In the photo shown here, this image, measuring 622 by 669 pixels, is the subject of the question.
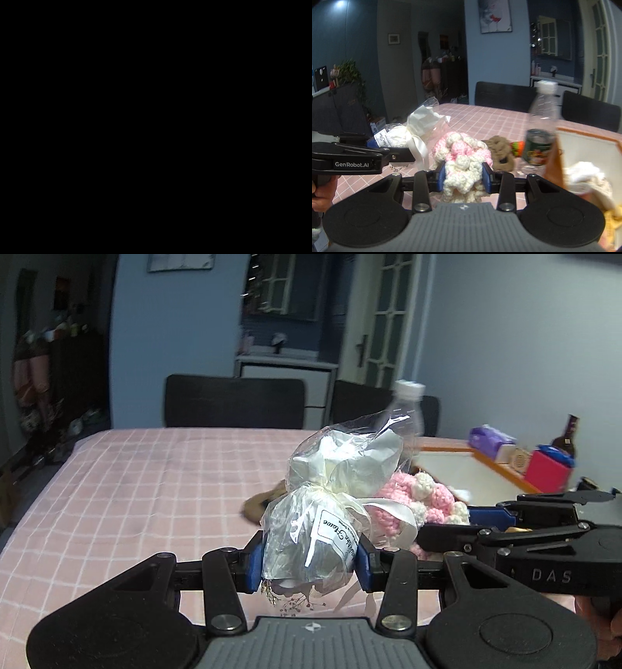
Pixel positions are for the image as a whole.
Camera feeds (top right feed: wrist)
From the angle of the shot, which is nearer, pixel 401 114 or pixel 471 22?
pixel 471 22

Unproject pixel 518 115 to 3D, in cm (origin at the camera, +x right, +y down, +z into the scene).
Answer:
(25.4, -7.1, 64.9)

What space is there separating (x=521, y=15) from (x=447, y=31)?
227.9 centimetres

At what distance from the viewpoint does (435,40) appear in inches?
109.01

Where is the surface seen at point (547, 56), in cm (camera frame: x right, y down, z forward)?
(135.2, -120.6, 185.9)

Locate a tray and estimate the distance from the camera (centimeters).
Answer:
(583,134), 26.4 centimeters

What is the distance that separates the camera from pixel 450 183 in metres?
0.11

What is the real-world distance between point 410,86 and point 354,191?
8.492ft

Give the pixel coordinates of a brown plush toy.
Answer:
(499, 149)

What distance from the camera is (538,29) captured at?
63.89 inches

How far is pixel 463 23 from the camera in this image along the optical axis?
334.3cm

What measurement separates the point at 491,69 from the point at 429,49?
5.413 ft

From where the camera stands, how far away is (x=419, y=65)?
2.60m

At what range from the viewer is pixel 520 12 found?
4.319 feet

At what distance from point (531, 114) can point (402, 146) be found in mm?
221

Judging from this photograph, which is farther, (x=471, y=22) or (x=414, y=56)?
(x=414, y=56)

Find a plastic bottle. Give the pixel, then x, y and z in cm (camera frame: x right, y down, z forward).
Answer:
(540, 126), at (13.4, -0.9, 23.1)

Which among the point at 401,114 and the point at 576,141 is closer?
the point at 576,141

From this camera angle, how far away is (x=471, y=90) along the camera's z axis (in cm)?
218.5

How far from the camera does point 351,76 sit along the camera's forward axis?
1.25 metres
